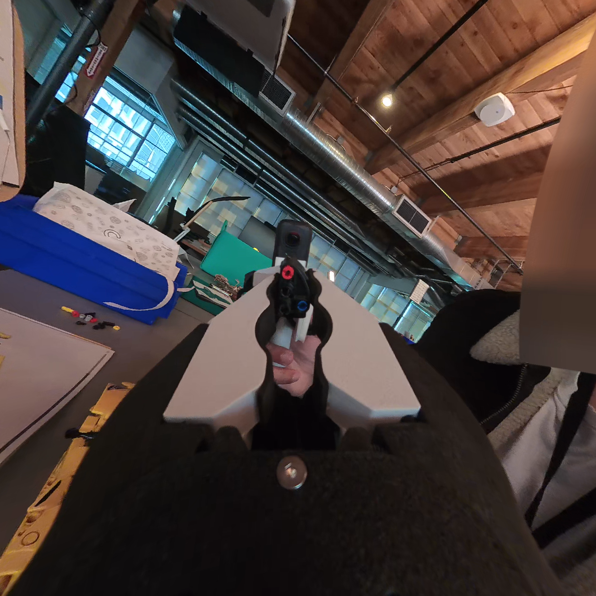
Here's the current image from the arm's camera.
| nearer item, point [265, 264] vs point [510, 243] | point [265, 264] |
| nearer item, point [327, 115] vs point [303, 46] | point [303, 46] |
| nearer item, point [257, 464] vs point [142, 290] | point [257, 464] |
| range to point [250, 454] | 0.05 m |
